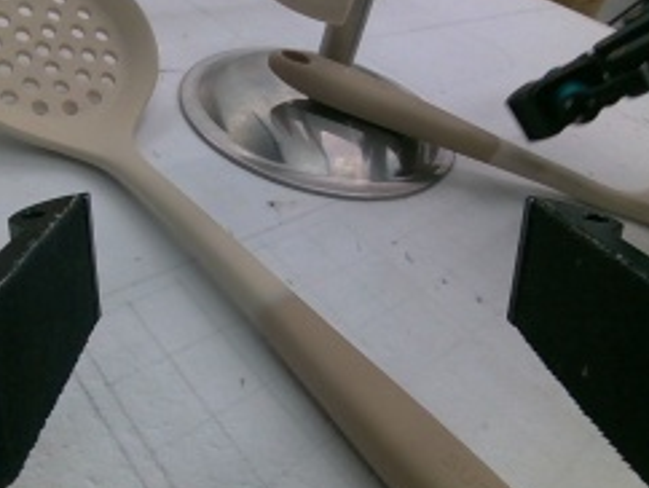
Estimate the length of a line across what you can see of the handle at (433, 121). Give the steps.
Real size ≈ 18.7 cm
Opposite edges: (269, 59), (620, 193)
Size in the image = √((620 − 269)² + (193 − 59)²) = 376 px
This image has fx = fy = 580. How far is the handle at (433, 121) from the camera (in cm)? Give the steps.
Depth = focal length × real size ÷ size in the image = 580 × 18.7 ÷ 376 = 28.8 cm
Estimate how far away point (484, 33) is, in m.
0.474
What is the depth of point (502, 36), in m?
0.479
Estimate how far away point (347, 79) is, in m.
0.282
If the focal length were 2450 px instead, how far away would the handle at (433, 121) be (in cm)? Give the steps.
Depth = focal length × real size ÷ size in the image = 2450 × 18.7 ÷ 376 = 121.8 cm
